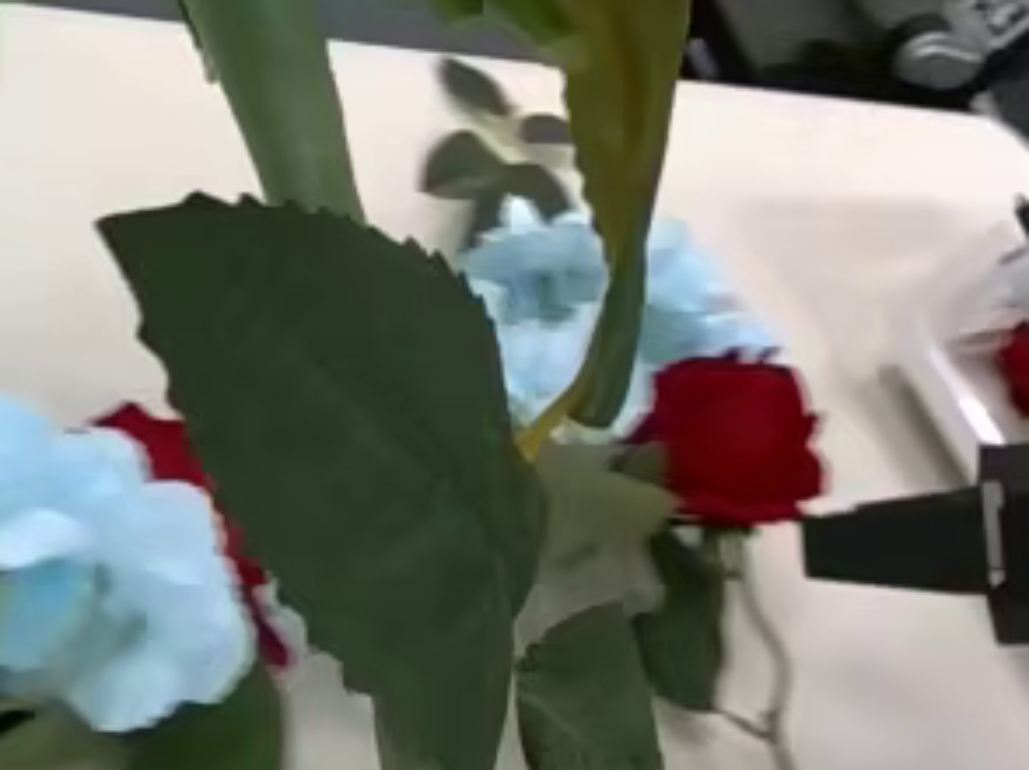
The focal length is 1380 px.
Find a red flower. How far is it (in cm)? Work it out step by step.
Position in the image: (726, 439)
Edge pixels: (712, 361), (739, 526)
Size in the image = sqrt((739 - 712)**2 + (526 - 361)**2) = 167 px
Physical size ~ 6.3 cm
Depth = focal length * physical size / size in the image = 1380 * 6.3 / 167 = 52.1 cm
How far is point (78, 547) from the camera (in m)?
0.30
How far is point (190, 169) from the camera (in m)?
0.57
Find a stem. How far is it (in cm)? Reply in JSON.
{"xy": [771, 726], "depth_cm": 57.0}
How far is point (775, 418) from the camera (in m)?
0.53
